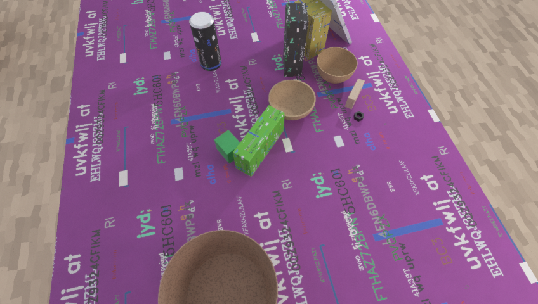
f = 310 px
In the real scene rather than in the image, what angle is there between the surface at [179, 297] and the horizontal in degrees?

76

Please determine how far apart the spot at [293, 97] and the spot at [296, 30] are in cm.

15

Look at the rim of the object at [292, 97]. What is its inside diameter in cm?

10

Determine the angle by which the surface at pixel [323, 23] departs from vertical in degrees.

0

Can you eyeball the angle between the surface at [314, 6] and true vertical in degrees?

90

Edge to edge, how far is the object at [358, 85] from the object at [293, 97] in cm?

7

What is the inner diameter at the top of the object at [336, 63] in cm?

9

